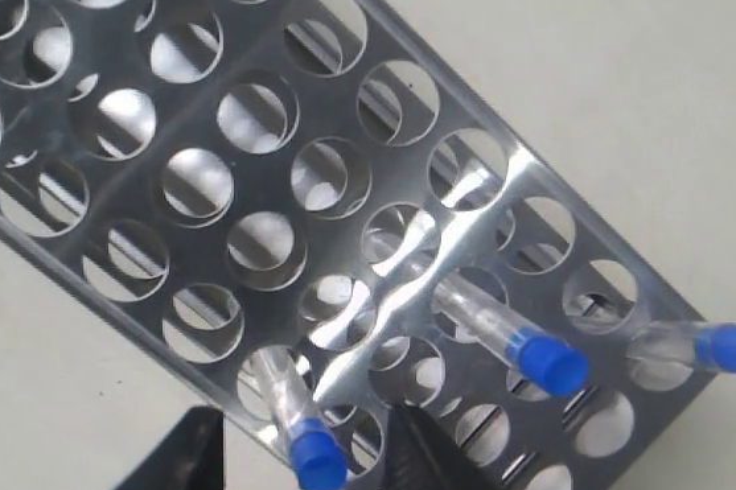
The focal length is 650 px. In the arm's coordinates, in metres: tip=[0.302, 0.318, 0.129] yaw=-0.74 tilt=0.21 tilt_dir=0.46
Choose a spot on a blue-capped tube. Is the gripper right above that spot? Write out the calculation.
Blue-capped tube: pixel (697, 345)
Spot straight below the gripper: (293, 379)
Gap right in the picture: about 0.102 m
Gap up in the picture: about 0.010 m
Picture right, in the arm's axes = (cos(yaw), sin(yaw)) = (cos(-0.74), sin(-0.74)) = (0.738, -0.674)
Picture up, in the arm's axes = (-sin(yaw), cos(yaw)) = (0.674, 0.738)
Move = gap right * picture right + gap up * picture up = 0.102 * (0.738, -0.674) + 0.010 * (0.674, 0.738) = (0.082, -0.061) m
New position = tip + move = (0.302, 0.318) + (0.082, -0.061) = (0.384, 0.257) m
Length of the move = sqrt(0.082^2 + (-0.061)^2) = 0.102 m
Lined up (within 0.02 m)? 0.102 >= 0.02, so no
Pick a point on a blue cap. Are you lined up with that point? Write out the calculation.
Blue cap: pixel (549, 362)
Spot straight below the gripper: (293, 379)
Gap right in the picture: about 0.056 m
Gap up in the picture: about 0.009 m
Picture right, in the arm's axes = (cos(yaw), sin(yaw)) = (cos(-0.74), sin(-0.74)) = (0.738, -0.674)
Picture up, in the arm's axes = (-sin(yaw), cos(yaw)) = (0.674, 0.738)
Move = gap right * picture right + gap up * picture up = 0.056 * (0.738, -0.674) + 0.009 * (0.674, 0.738) = (0.047, -0.031) m
New position = tip + move = (0.302, 0.318) + (0.047, -0.031) = (0.349, 0.287) m
Length of the move = sqrt(0.047^2 + (-0.031)^2) = 0.056 m
Lined up (within 0.02 m)? 0.056 >= 0.02, so no
